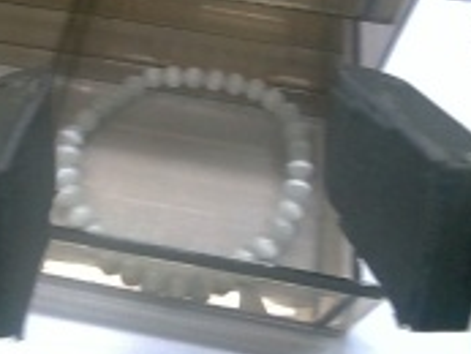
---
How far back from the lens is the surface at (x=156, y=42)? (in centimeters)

about 17.8 cm

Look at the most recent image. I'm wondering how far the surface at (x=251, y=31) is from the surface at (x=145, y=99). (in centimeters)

about 4.2 cm

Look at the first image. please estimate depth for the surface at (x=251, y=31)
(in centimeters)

about 18.6 cm

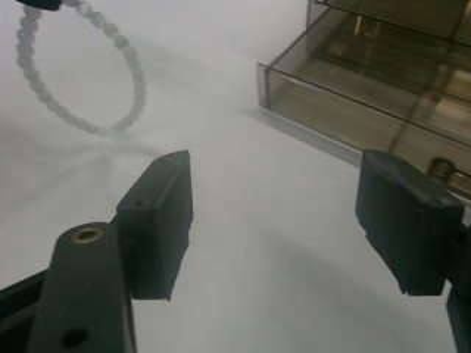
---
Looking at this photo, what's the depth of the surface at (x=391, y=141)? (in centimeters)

about 14.9 cm

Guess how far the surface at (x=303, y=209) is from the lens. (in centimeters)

about 15.5 cm

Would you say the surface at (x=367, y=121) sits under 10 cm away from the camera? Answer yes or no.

no

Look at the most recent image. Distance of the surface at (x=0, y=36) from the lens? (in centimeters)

about 27.0 cm

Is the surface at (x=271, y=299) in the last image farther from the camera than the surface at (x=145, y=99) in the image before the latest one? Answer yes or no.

no

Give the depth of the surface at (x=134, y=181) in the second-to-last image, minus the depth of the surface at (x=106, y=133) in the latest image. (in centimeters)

-4.0 cm

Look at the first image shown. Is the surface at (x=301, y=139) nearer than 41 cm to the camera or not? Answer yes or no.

yes

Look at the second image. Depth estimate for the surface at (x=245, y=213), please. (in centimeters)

about 15.6 cm

